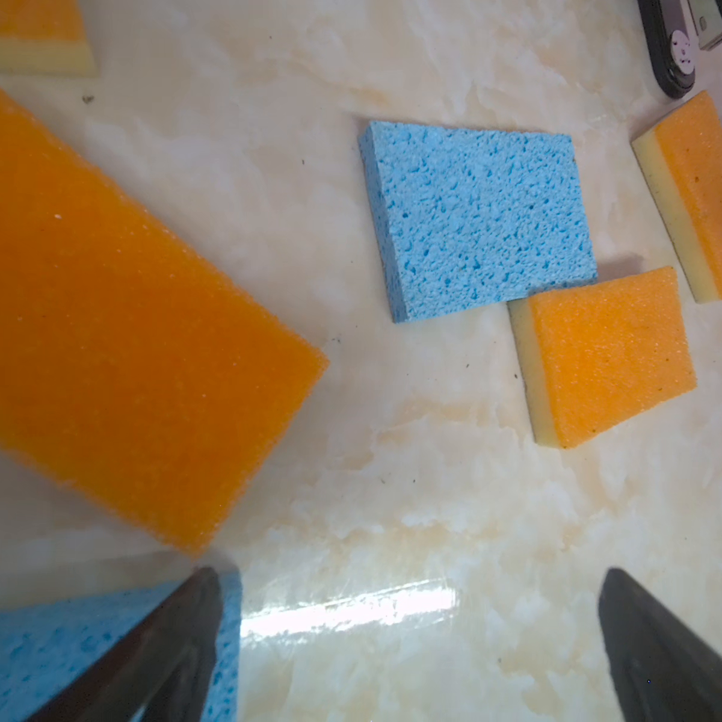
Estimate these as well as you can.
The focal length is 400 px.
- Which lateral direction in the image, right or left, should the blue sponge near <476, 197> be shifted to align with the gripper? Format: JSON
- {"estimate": "left"}
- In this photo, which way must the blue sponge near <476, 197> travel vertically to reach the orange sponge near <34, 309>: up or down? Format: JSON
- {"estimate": "down"}
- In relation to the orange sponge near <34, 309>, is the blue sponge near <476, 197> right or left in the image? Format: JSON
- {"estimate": "right"}
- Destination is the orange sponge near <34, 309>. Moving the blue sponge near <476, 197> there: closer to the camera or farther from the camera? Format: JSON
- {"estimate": "closer"}
